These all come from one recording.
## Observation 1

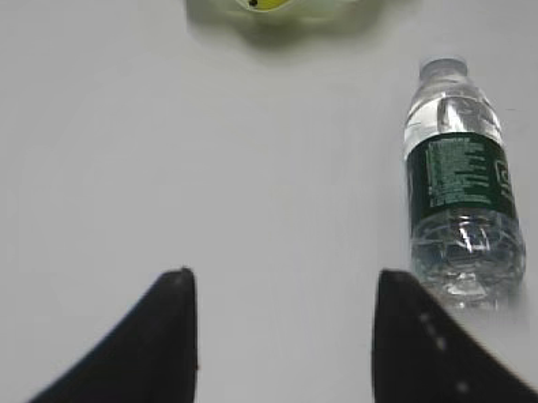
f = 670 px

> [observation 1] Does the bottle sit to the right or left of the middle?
right
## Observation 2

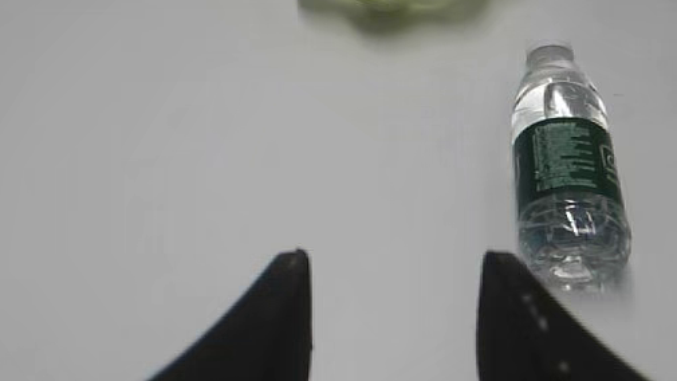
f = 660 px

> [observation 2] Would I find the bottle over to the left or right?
right
